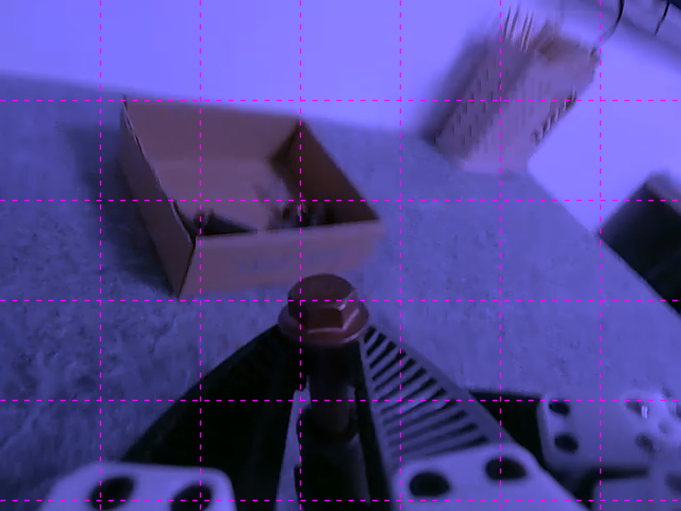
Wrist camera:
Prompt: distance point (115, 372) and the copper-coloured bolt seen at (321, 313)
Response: roughly 7.2 inches

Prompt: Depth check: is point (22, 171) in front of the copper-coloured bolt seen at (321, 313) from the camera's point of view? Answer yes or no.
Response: no

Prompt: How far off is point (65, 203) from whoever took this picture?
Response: roughly 12.6 inches

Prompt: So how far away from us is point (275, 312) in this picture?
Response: roughly 12.6 inches

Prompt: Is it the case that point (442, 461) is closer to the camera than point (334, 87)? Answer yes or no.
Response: yes

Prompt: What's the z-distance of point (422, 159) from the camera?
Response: roughly 23.9 inches

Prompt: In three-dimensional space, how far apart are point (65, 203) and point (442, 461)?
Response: roughly 12.6 inches

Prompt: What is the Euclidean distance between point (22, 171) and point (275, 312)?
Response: roughly 7.7 inches

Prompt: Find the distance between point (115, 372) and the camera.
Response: roughly 9.7 inches

